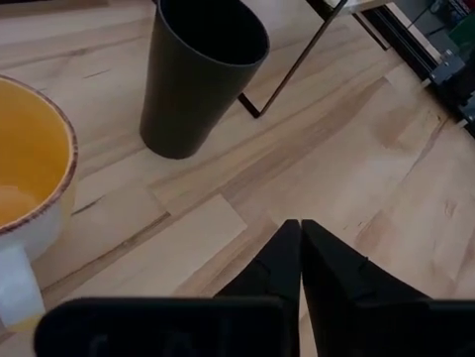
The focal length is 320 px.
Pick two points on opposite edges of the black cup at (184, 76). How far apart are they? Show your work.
Real span ≈ 6.9 cm
Opposite edges: (148, 72), (246, 84)
Span in the image = √((246 - 148)² + (84 - 72)²) = 99 px
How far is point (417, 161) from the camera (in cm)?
48.9
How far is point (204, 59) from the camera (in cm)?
19.2
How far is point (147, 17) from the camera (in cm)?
35.7
